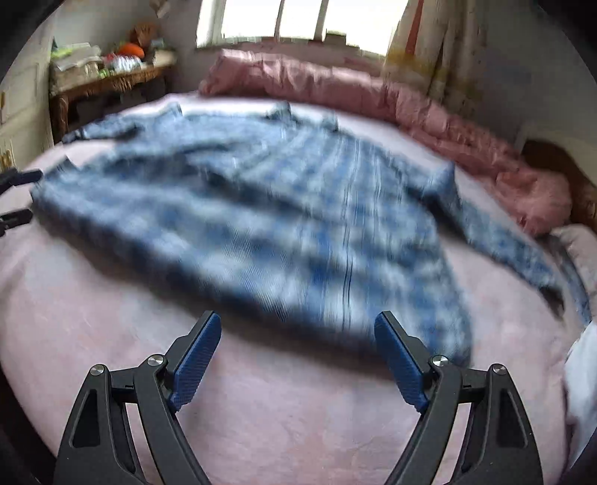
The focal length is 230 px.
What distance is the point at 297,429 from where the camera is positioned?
0.092 meters

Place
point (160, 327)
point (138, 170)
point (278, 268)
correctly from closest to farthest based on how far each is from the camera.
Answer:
point (160, 327) → point (278, 268) → point (138, 170)

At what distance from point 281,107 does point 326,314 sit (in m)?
0.634

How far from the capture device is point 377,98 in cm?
80.0

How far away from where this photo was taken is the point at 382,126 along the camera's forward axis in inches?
31.08

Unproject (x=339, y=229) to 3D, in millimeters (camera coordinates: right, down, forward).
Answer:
(42, -23, 232)

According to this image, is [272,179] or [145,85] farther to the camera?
[145,85]

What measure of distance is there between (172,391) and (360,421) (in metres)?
0.098

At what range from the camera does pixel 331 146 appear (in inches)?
17.69

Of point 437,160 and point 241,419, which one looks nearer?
point 241,419

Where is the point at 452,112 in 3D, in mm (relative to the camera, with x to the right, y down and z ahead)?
(797, -723, 819)

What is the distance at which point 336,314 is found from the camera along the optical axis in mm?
133

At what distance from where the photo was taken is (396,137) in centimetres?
68.7

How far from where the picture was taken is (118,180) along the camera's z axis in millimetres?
227

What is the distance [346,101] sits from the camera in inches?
32.19

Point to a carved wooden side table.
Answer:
(112, 81)

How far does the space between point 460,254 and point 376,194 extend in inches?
5.83

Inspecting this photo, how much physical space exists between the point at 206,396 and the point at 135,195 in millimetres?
220
